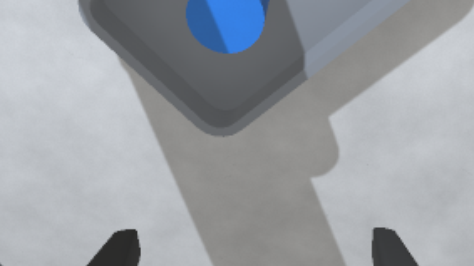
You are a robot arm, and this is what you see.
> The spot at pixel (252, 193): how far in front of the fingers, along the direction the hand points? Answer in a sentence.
The along-axis distance from the fingertips to the spot at pixel (252, 193) works out to 24 centimeters.
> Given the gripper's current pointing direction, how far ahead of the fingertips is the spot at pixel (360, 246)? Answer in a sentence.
Measured along the approach axis, the fingertips are short of the spot at pixel (360, 246) by 24 centimeters.
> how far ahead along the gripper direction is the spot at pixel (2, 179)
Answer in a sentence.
Counting only the direction the gripper points, the spot at pixel (2, 179) is ahead of the jaw tips by 25 centimeters.
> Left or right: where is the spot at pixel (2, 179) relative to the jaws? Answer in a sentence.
The spot at pixel (2, 179) lies to the gripper's left.
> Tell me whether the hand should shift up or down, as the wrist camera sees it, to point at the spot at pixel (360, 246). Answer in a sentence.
In the gripper's camera frame, the direction toward the spot at pixel (360, 246) is down.
